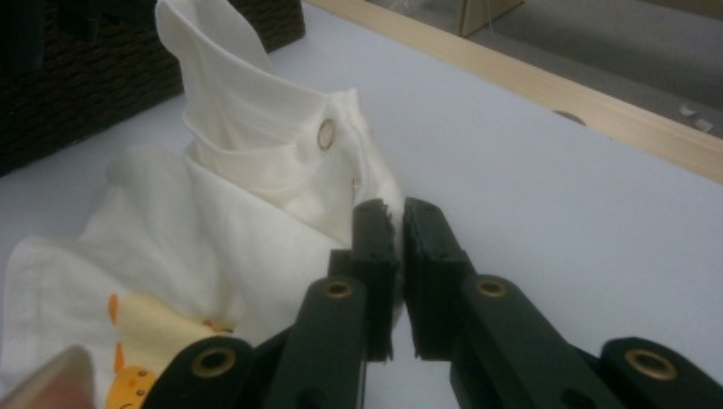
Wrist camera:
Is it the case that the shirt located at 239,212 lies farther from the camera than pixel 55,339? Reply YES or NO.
NO
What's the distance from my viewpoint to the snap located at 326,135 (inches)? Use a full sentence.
The snap located at 326,135 lies at roughly 5.9 in from the camera.
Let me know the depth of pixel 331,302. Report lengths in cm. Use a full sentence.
The z-distance from the camera to pixel 331,302 is 6.6 cm.
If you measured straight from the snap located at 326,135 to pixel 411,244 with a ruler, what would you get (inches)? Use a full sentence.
As the crow flies, the snap located at 326,135 to pixel 411,244 is 3.0 in.
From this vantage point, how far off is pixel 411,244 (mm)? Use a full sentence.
Pixel 411,244 appears at a camera distance of 88 mm.
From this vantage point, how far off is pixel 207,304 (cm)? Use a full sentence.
Pixel 207,304 is at a depth of 24.6 cm.
